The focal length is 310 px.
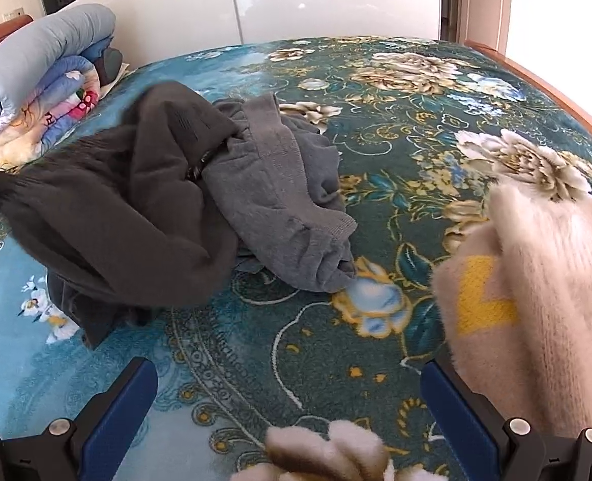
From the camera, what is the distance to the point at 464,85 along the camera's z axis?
657mm

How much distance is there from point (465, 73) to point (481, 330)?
913mm

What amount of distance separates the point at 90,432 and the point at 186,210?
0.215 metres

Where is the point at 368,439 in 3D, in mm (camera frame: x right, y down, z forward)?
(55, 144, 190)

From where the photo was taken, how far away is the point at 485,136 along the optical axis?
46.8cm

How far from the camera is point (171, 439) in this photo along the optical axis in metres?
0.202

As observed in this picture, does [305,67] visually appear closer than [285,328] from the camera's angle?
No

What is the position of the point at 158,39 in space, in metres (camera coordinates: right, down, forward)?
(-0.687, -1.059, 1.253)

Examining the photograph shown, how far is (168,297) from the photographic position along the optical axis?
0.723 feet

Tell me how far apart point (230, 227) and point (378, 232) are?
0.157m

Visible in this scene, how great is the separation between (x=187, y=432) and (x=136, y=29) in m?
1.760

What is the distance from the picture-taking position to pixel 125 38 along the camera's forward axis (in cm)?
120.0

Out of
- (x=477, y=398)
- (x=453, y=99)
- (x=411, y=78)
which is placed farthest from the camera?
(x=411, y=78)

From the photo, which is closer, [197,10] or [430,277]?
[430,277]

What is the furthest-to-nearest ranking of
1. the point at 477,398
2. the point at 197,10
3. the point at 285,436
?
the point at 197,10
the point at 285,436
the point at 477,398

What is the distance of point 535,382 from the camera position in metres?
0.096

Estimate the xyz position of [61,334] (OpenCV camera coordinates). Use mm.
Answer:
(-287, 108, 288)

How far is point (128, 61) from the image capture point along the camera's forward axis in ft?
4.199

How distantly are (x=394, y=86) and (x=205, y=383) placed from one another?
699mm

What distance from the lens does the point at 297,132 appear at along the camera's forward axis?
335mm

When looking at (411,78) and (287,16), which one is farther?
(287,16)

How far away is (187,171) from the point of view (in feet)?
0.916

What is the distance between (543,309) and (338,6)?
167.1 centimetres
